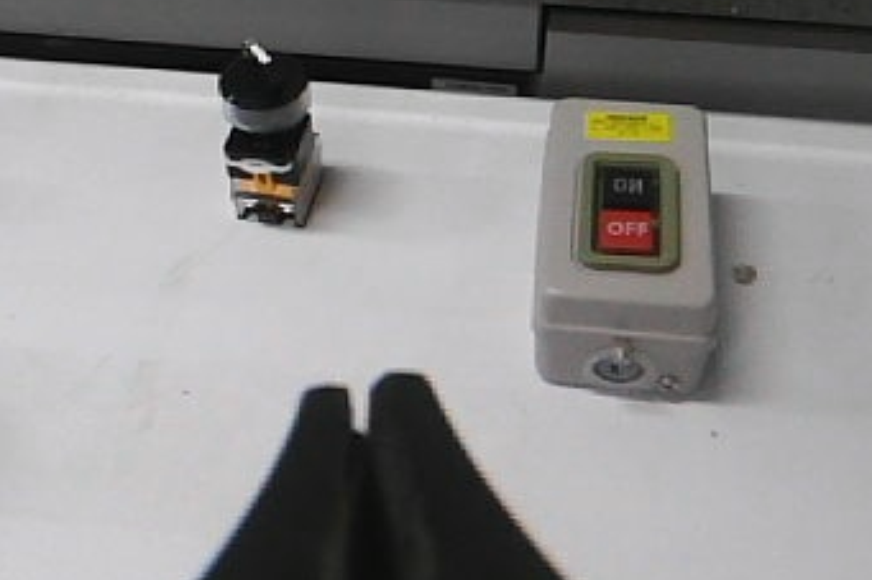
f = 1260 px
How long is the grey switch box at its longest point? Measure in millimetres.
~107 millimeters
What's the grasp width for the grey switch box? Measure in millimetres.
~57 millimeters
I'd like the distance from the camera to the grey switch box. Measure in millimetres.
~419 millimeters
